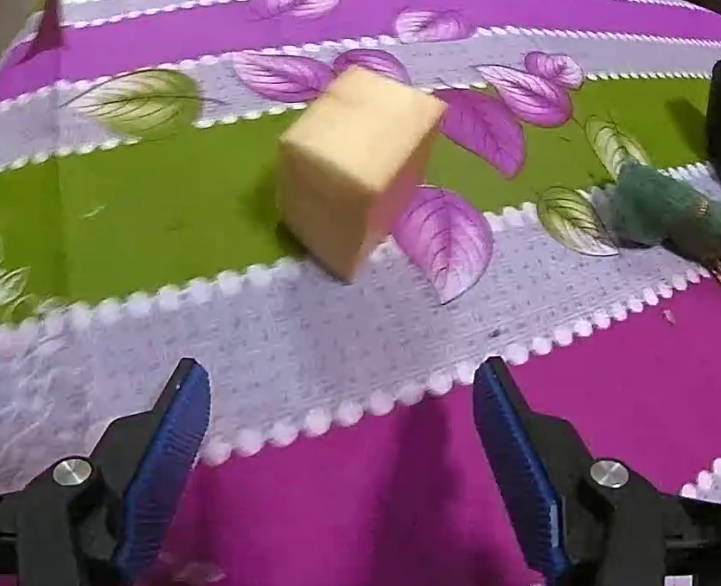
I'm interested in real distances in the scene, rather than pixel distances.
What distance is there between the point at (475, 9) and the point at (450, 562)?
Approximately 10.1 inches
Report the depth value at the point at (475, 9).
Approximately 9.8 inches
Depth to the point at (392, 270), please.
Approximately 6.4 inches
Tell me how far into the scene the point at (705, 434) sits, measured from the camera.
Approximately 5.9 inches
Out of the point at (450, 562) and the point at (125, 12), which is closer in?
The point at (450, 562)
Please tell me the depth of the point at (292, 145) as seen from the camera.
Approximately 5.2 inches
